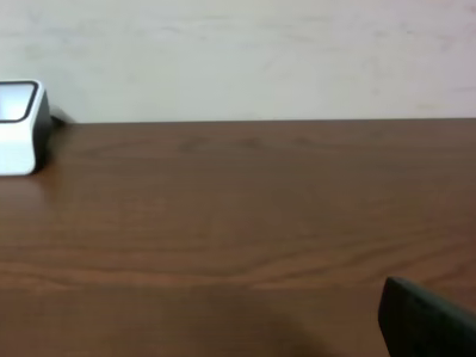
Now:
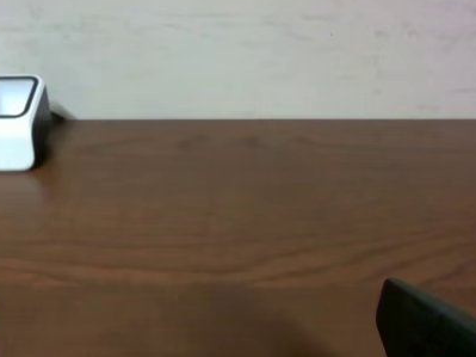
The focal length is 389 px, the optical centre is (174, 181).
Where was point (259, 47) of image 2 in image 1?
[258, 48]
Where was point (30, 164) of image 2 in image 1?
[31, 168]
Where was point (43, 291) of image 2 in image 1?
[46, 296]
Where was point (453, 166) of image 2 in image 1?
[454, 165]
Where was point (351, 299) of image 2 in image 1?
[353, 299]
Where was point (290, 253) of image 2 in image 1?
[292, 254]
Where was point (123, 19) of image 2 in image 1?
[122, 23]
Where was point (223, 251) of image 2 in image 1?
[225, 253]
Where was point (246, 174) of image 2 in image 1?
[246, 176]
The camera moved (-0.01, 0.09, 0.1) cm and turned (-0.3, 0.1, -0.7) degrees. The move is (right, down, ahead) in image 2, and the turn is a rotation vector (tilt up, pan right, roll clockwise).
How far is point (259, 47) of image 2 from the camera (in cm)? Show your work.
Same point in image 1: (258, 48)
Lens distortion: small
Corrected for the turn = (258, 48) rotated by (0.3, -0.1, 0.7) degrees = (259, 47)
Disparity in x = 259 - 259 = 0 px, too small to triangulate
Estimated depth ≈ 54.4 cm
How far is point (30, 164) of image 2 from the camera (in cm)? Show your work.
Same point in image 1: (31, 168)
Lens distortion: small
Corrected for the turn = (31, 168) rotated by (0.3, -0.1, 0.7) degrees = (30, 164)
Disparity in x = 30 - 30 = 0 px, too small to triangulate
Estimated depth ≈ 47.1 cm
